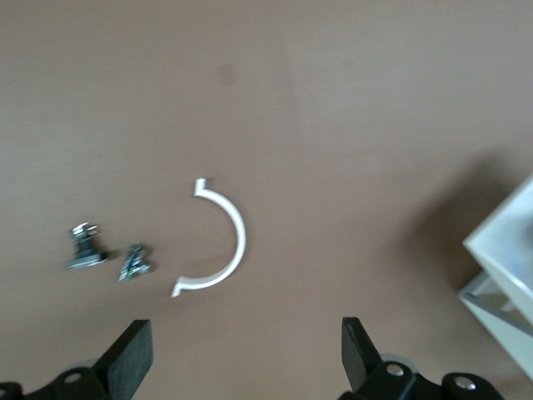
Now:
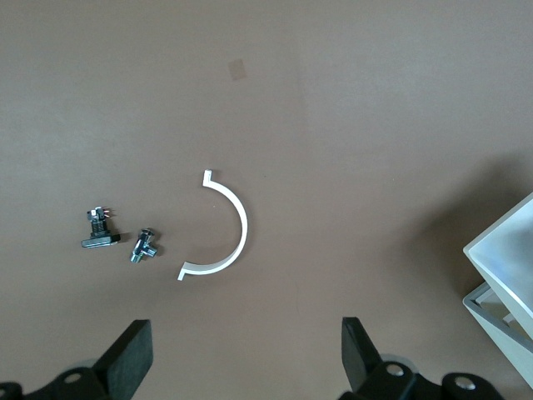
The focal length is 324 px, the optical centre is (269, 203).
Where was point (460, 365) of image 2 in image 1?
[459, 360]
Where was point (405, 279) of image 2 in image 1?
[403, 278]
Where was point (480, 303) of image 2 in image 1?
[477, 295]
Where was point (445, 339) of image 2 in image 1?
[445, 335]
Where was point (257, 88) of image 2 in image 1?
[247, 93]
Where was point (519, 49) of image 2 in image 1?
[494, 50]
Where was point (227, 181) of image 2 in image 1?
[221, 189]
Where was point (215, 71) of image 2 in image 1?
[203, 76]
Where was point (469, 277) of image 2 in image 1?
[463, 271]
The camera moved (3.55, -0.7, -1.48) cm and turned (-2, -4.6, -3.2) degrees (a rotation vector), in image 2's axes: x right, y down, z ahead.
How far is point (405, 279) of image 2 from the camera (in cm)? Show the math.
Same point in image 1: (403, 278)
Lens distortion: small
Corrected for the turn = (403, 278) rotated by (2, 4.6, 3.2) degrees = (429, 277)
Disparity in x = 429 - 405 = 24 px
Pixels from centre = 429 - 269 = 160 px
Depth = (focal length * move right - pixels from centre * move ahead) / disparity = (324 * 3.55 - 160 * (-1.48)) / 24 = (1150.2 - (-236.8)) / 24 = 1387 / 24 = 57.8 cm
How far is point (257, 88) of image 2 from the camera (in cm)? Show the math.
Same point in image 1: (247, 93)
Lens distortion: small
Corrected for the turn = (247, 93) rotated by (2, 4.6, 3.2) degrees = (279, 80)
Disparity in x = 279 - 257 = 22 px
Pixels from centre = 279 - 269 = 10 px
Depth = (focal length * move right - pixels from centre * move ahead) / disparity = (324 * 3.55 - 10 * (-1.48)) / 22 = (1150.2 - (-14.8)) / 22 = 1165 / 22 = 53.0 cm
